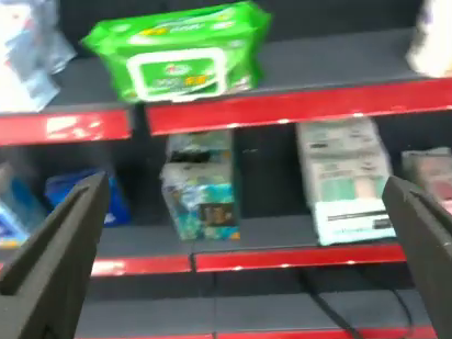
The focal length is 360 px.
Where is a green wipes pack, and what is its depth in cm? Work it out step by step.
Pixel: (177, 49)
Endpoints: (106, 66), (260, 44)
Size in pixels = sqrt((260 - 106)^2 + (66 - 44)^2) = 156 px
Real size ≈ 19.1 cm
Distance from the camera = focal length * real size / size in pixels = 360 * 19.1 / 156 = 44.1 cm
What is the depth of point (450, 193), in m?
0.793
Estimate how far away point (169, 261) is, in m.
0.800
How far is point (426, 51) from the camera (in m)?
0.467
